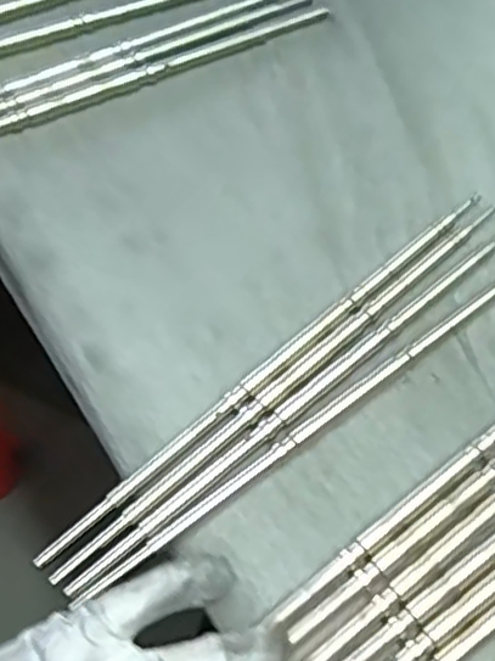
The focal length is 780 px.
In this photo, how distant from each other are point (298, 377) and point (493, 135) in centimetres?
17.4

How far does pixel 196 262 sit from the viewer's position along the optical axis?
0.371 m

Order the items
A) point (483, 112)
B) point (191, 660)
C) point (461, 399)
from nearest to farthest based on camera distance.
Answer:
point (191, 660), point (461, 399), point (483, 112)

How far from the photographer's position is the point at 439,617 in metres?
0.295

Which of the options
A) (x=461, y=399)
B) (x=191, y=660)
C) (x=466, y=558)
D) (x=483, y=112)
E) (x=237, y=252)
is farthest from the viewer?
(x=483, y=112)

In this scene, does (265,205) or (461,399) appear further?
(265,205)

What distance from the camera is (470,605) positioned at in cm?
29.7

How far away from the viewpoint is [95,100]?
0.415m

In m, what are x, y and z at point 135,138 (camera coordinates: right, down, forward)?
(-0.057, -0.097, 0.402)

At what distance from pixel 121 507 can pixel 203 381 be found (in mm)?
68

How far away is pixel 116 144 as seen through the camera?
399 millimetres

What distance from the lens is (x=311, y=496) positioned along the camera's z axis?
1.056ft

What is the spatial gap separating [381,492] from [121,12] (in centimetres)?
29.9

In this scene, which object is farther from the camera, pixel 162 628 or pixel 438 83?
pixel 438 83

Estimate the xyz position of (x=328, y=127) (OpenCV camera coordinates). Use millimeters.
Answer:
(43, -105, 410)

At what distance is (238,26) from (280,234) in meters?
0.137

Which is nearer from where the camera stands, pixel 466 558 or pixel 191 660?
pixel 191 660

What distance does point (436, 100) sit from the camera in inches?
16.46

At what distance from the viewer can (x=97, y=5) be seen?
0.442m

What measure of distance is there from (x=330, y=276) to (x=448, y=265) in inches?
2.21

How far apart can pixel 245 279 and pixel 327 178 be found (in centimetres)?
7.2

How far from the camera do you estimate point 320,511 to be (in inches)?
12.51

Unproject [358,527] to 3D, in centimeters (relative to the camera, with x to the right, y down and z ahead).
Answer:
(4.5, 8.1, 31.2)
